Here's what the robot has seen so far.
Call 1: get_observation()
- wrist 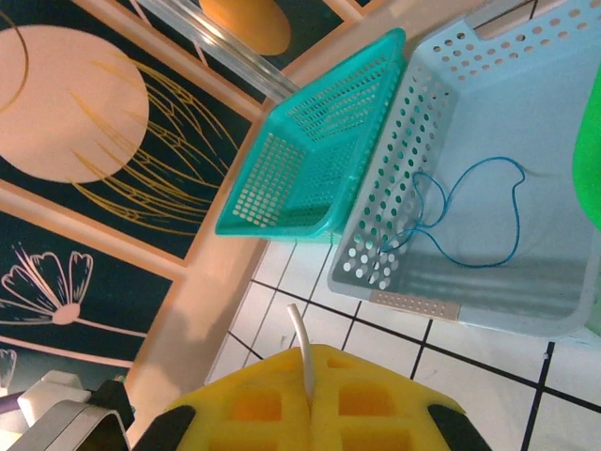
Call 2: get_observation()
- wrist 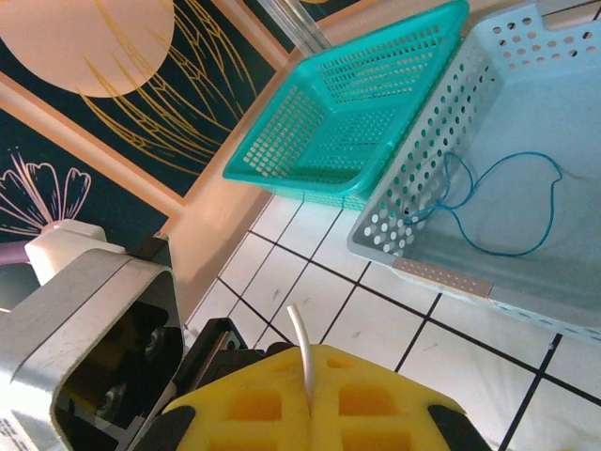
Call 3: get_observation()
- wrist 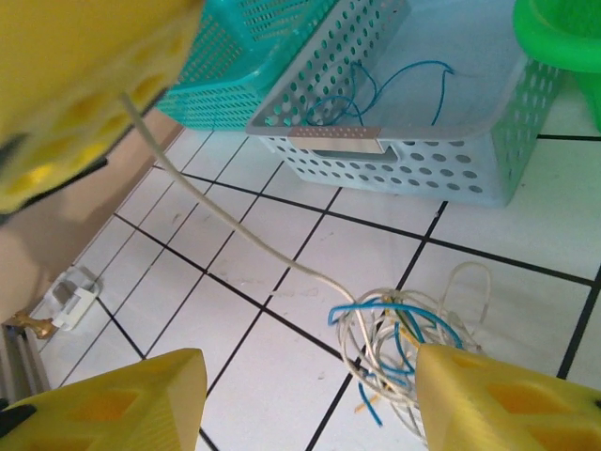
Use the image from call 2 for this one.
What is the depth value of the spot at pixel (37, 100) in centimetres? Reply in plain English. 54.5 cm.
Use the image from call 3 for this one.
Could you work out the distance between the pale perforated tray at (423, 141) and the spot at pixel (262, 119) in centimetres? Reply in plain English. Roughly 16.9 cm.
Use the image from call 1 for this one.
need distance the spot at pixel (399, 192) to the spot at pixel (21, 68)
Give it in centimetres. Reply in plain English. Just about 60.6 cm.
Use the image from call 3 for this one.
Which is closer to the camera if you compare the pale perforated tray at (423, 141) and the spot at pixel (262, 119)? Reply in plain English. The closer one is the pale perforated tray at (423, 141).
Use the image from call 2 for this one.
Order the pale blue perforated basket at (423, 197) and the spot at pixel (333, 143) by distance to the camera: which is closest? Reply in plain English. Going with the pale blue perforated basket at (423, 197).
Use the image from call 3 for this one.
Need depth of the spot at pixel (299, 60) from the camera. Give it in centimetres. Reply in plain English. About 34.5 cm from the camera.
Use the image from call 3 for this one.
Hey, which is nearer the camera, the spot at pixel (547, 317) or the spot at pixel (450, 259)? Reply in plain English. The spot at pixel (547, 317) is nearer the lens.
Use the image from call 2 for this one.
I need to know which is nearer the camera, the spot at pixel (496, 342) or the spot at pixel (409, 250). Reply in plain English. The closer one is the spot at pixel (496, 342).
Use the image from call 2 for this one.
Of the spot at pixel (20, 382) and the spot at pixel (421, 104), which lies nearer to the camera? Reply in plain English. It's the spot at pixel (20, 382).
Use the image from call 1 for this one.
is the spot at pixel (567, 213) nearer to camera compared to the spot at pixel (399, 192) yes
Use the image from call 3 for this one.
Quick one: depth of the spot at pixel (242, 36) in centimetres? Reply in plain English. The depth is 64.4 cm.
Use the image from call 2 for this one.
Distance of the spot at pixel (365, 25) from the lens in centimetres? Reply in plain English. 63.8 cm from the camera.
